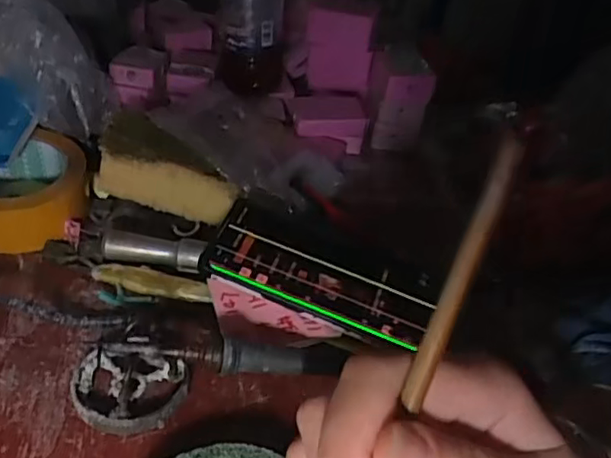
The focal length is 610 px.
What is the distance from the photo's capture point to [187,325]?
15.97 inches

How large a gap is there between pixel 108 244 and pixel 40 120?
12.6cm

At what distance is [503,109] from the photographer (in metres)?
2.571

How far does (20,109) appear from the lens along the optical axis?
48.1cm

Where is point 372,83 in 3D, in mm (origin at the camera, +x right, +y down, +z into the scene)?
(75, -166, 731)

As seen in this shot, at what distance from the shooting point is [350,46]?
0.683 m

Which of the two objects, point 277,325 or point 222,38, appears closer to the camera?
point 277,325

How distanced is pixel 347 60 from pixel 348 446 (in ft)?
1.931

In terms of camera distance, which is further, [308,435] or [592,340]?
[592,340]

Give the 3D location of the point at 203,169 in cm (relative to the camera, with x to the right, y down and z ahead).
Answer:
(-8.0, -4.6, 47.2)

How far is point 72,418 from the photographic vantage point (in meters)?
0.333

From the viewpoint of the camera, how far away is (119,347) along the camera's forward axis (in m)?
0.328

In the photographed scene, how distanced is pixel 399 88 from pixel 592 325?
1.036 ft

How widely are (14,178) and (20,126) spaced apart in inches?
2.09

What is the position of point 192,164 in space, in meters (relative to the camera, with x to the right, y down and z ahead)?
(-0.089, -0.049, 0.471)

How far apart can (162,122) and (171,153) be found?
0.95 inches

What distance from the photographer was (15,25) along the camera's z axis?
469 millimetres

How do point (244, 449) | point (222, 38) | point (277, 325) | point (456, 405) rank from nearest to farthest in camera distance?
point (456, 405) < point (244, 449) < point (277, 325) < point (222, 38)

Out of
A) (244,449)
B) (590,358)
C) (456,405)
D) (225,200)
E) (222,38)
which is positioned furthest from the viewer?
(222,38)

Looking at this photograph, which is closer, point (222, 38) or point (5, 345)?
point (5, 345)

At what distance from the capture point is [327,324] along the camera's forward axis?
1.292ft

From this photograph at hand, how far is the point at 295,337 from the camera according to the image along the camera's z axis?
15.40 inches

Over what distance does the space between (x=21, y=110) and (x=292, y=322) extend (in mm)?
283
